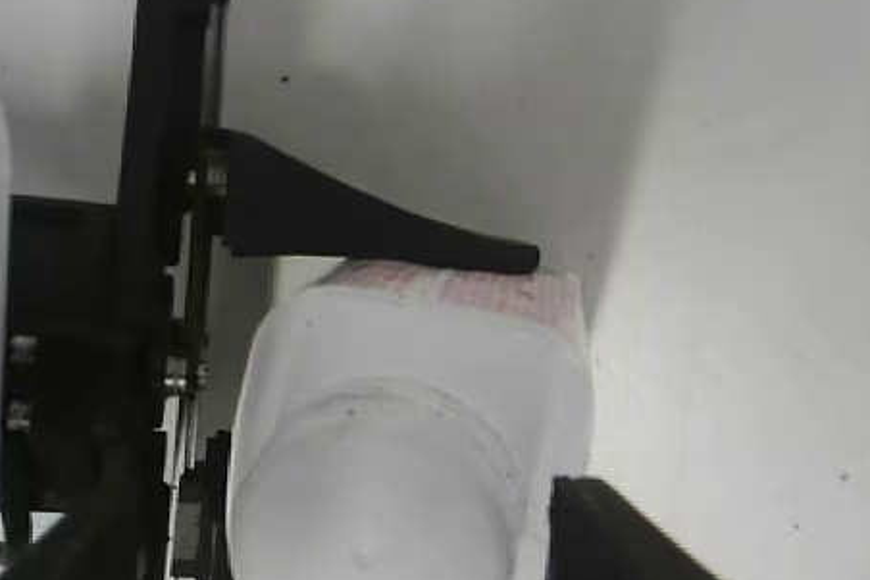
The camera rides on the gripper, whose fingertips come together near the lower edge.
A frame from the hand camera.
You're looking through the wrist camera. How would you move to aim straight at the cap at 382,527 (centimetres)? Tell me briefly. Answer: Go 0.4 cm right and 0.5 cm up.
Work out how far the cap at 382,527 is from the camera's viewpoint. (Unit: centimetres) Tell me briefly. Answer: I'd estimate 11.8 cm.
